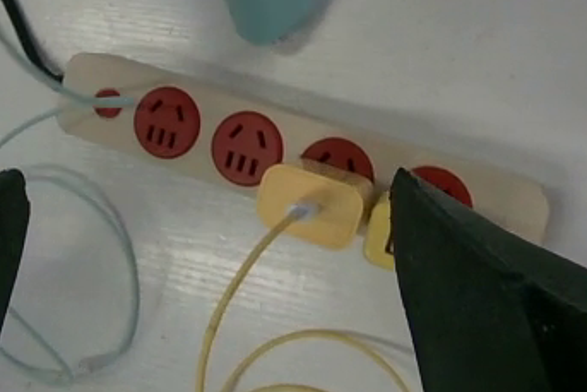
Question: If you scanned the image starting at its right edge, which would you reach last, the yellow plug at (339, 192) or the cream power strip?
Answer: the cream power strip

Question: In the camera image, with column numbers increasing rightward, does the yellow plug have a larger or smaller column number than the gripper?
Answer: larger

